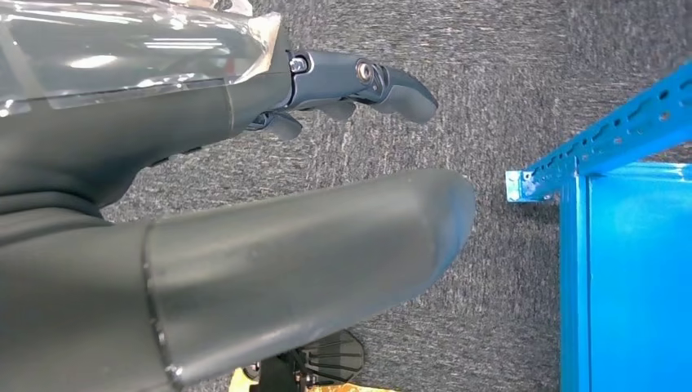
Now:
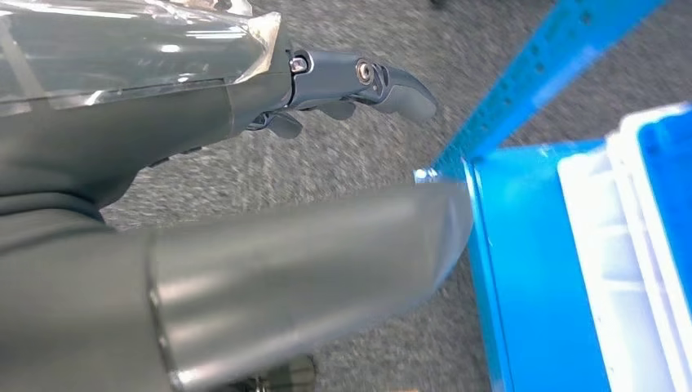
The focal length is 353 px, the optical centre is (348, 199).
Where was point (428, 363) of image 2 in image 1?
[485, 378]
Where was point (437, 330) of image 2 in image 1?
[501, 345]
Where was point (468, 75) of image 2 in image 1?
[591, 62]
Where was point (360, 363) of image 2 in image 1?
[411, 360]
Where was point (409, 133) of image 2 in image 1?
[505, 125]
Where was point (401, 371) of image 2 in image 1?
[453, 377]
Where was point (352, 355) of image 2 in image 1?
[405, 351]
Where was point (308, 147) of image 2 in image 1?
[390, 128]
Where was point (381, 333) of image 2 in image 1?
[439, 336]
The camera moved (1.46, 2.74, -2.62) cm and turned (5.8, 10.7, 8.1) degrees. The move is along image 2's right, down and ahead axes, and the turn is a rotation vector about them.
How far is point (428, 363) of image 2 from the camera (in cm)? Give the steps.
Same point in image 1: (485, 378)
Lens distortion: small
Without the rotation = (485, 378) rotated by (-5.8, -10.7, -8.1) degrees = (445, 396)
Parallax in y = 396 - 363 = 33 px
Pixels from centre = 396 - 199 = 197 px
Depth = (focal length * move down - pixels from centre * move ahead) / parallax = (353 * 2.74 - 197 * (-2.62)) / 33 = (967.22 - (-516.14)) / 33 = 1483.36 / 33 = 45.0 cm
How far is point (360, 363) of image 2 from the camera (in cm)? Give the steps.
Same point in image 1: (411, 360)
Lens distortion: small
Without the rotation = (411, 360) rotated by (-5.8, -10.7, -8.1) degrees = (371, 395)
Parallax in y = 395 - 363 = 32 px
Pixels from centre = 395 - 199 = 196 px
Depth = (focal length * move down - pixels from centre * move ahead) / parallax = (353 * 2.74 - 196 * (-2.62)) / 32 = (967.22 - (-513.52)) / 32 = 1480.74 / 32 = 46.3 cm
